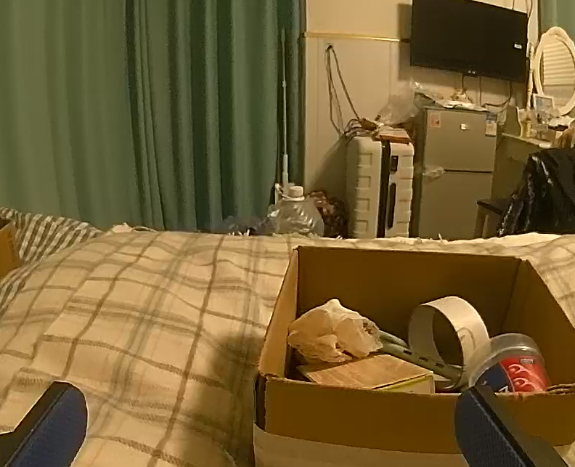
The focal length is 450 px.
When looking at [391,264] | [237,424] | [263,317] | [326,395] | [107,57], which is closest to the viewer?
[326,395]

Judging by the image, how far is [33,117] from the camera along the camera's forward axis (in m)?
1.18

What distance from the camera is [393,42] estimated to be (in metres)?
2.18

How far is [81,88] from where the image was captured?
1.54m

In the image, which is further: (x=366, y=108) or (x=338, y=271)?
(x=366, y=108)

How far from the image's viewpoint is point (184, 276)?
474mm

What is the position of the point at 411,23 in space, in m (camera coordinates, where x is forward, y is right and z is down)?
(2.105, 0.655, -1.107)

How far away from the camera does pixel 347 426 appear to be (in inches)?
8.88

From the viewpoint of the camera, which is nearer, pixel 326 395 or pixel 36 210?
pixel 326 395

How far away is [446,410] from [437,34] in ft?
7.69

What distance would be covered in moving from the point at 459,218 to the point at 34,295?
6.644 feet

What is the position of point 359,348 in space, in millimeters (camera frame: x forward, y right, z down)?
(337, 57, 89)

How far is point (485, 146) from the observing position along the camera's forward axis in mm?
2010

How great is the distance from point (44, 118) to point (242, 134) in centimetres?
121.3

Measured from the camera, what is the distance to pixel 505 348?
28.2 cm

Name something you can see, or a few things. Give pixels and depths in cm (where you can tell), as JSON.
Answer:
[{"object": "glossy tape roll", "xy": [447, 330]}, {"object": "bedspread", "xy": [157, 344], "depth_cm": 34.2}, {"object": "open box", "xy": [425, 417], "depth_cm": 21.7}, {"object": "clear plastic tub", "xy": [516, 366]}]

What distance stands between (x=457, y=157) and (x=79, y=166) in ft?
5.44

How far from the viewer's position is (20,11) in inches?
40.04
